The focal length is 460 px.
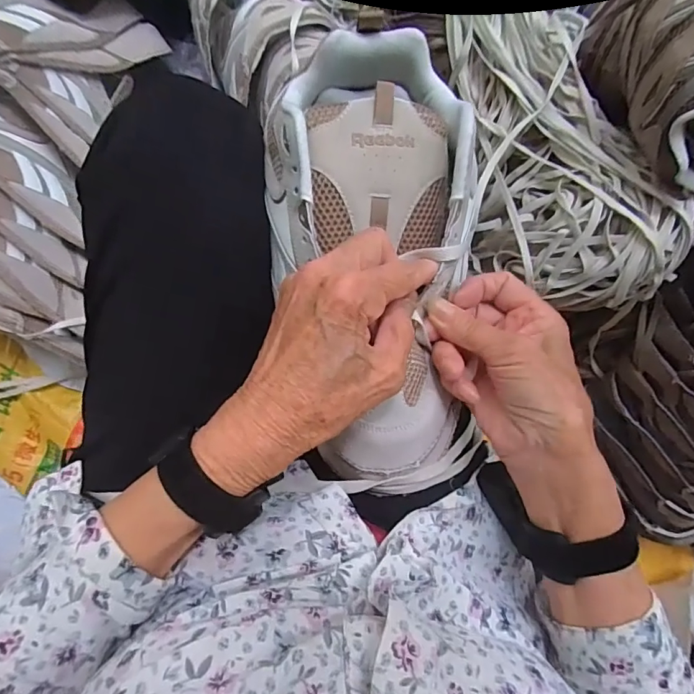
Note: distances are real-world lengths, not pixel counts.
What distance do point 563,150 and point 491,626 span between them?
0.456 m

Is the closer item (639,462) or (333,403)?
(333,403)

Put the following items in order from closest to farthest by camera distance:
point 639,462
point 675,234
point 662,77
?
point 662,77 < point 675,234 < point 639,462

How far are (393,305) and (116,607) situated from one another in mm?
210

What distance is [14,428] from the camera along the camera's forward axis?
2.259ft

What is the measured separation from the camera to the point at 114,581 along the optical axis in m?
0.217

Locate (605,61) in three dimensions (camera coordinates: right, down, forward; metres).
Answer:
(0.315, -0.349, 0.558)

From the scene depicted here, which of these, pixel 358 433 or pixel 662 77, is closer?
pixel 358 433

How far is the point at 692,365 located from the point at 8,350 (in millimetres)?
924

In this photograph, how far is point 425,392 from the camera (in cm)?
29.1

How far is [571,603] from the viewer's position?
27.5cm

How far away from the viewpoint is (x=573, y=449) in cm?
24.9

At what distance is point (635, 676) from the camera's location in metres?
0.259

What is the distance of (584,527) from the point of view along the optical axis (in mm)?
260

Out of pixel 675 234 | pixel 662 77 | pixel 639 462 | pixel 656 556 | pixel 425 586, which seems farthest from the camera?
pixel 656 556

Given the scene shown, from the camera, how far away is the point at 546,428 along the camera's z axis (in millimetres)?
253

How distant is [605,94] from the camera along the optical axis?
57.2 cm

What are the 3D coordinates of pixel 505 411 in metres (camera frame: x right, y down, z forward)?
(0.094, 0.038, 0.271)

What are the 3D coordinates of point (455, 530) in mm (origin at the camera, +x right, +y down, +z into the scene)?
(74, 125, 312)

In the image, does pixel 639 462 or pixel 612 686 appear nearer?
pixel 612 686

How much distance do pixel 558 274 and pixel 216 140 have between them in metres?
0.373

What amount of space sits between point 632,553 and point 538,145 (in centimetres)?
42.1

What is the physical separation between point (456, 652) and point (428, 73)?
1.107 ft
